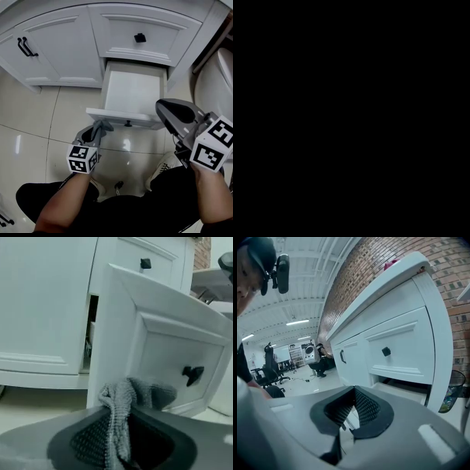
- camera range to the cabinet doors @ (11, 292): 8.0 inches
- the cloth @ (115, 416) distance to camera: 3.6 inches
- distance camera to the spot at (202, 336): 5.8 inches
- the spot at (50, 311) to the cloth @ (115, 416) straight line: 10.8 inches
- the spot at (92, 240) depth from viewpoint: 8.5 inches
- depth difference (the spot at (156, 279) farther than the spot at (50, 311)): 2.0 inches
